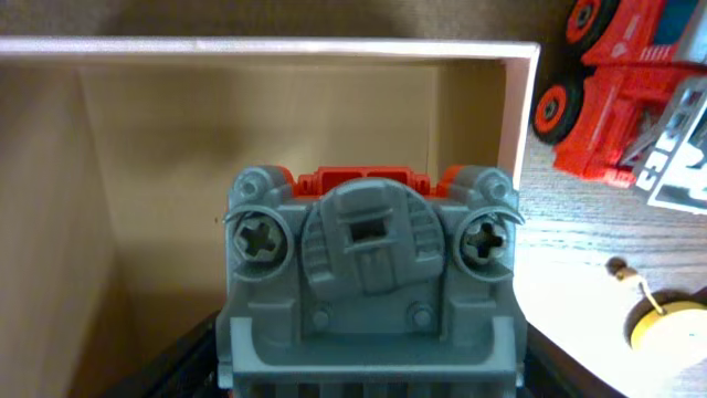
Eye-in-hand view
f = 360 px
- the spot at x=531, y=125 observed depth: 19.2 cm
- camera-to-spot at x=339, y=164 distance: 19.7 cm
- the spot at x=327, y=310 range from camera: 7.5 cm
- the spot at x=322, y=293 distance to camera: 7.2 cm
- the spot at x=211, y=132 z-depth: 19.3 cm
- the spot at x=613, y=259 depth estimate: 22.0 cm
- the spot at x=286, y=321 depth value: 7.1 cm
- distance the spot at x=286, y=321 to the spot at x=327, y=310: 0.9 cm
